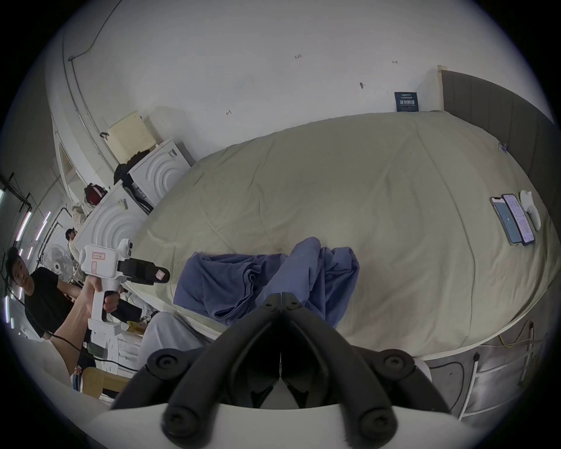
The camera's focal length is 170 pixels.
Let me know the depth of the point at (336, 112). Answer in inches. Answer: It's roughly 35.9 in from the lens.
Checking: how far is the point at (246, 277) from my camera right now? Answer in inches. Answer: 11.0 in from the camera.
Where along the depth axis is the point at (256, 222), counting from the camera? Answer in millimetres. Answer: Roughly 426 mm.
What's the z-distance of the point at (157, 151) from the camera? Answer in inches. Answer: Approximately 41.6 in.
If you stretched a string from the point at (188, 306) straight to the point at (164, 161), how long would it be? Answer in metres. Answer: Around 1.374 m, point to point.
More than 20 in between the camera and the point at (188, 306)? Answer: No.
